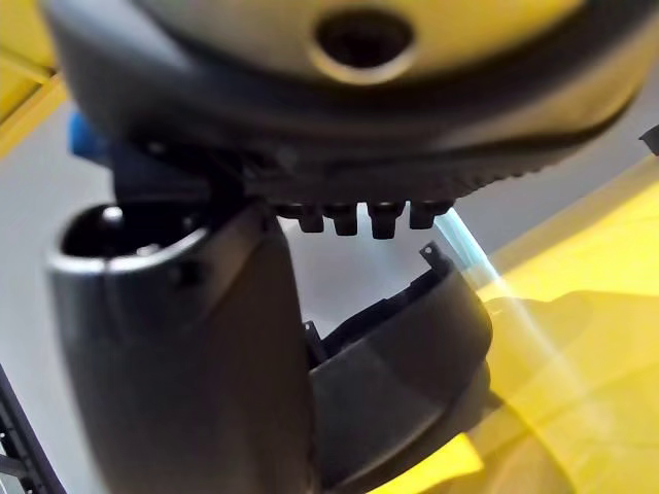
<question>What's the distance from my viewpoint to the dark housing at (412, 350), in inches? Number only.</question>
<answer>3.1</answer>
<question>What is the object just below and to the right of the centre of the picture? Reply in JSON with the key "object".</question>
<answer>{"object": "curved dark plastic part"}</answer>
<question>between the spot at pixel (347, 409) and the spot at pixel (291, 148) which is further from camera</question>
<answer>spot at pixel (347, 409)</answer>
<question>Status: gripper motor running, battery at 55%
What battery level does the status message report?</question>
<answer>55%</answer>
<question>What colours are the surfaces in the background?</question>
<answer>The background surfaces are mostly grey and bright yellow.</answer>
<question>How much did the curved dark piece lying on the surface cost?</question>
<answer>I can't tell its cost from a photo.</answer>
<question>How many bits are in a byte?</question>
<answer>Eight bits</answer>
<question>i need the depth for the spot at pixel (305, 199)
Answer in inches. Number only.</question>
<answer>2.2</answer>
